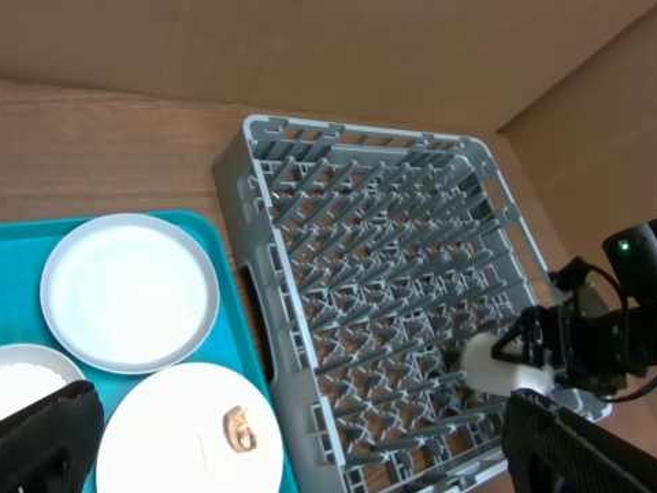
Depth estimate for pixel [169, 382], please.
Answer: 45.7 cm
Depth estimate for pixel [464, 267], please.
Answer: 76.8 cm
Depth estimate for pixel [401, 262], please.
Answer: 71.2 cm
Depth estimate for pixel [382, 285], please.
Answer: 67.2 cm
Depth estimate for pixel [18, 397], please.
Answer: 38.4 cm
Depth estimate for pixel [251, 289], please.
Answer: 56.7 cm
